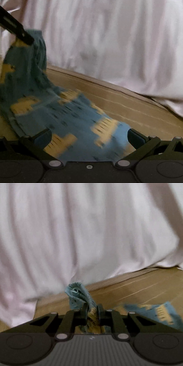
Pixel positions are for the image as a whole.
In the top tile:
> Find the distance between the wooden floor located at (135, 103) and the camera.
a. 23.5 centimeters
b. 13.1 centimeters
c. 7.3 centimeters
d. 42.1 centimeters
d. 42.1 centimeters
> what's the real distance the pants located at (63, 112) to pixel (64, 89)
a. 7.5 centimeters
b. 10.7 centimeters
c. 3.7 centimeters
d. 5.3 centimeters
b. 10.7 centimeters
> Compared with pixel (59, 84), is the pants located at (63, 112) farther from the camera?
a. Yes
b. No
b. No
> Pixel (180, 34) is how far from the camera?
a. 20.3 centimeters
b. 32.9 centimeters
b. 32.9 centimeters
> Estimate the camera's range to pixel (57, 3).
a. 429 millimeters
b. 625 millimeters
a. 429 millimeters
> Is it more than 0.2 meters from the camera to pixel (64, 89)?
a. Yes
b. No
a. Yes
